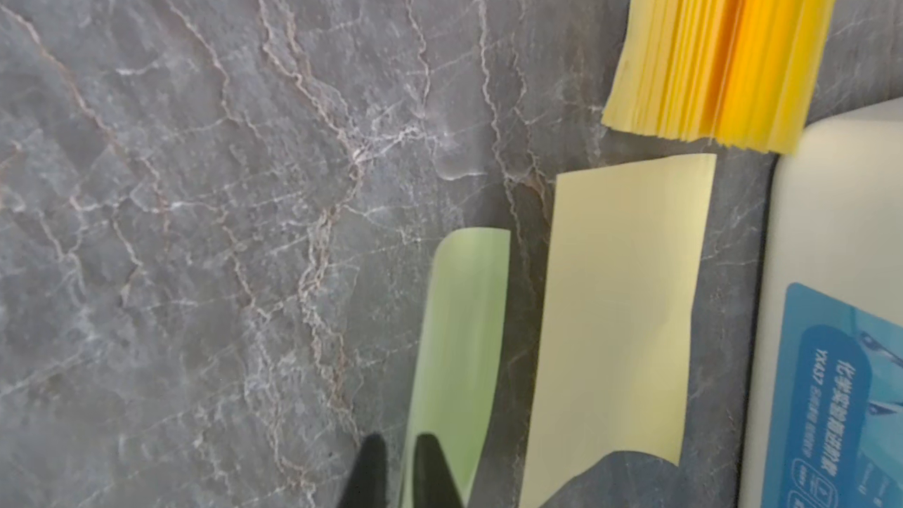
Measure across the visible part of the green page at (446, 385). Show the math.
Actual size ≈ 2.6 cm
Opposite edges: (413, 380), (494, 393)
Size in pixels = sqrt((494 - 413)^2 + (393 - 380)^2) = 82 px
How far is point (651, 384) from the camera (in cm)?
17.3
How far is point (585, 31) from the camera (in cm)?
13.7
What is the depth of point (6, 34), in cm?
9.1
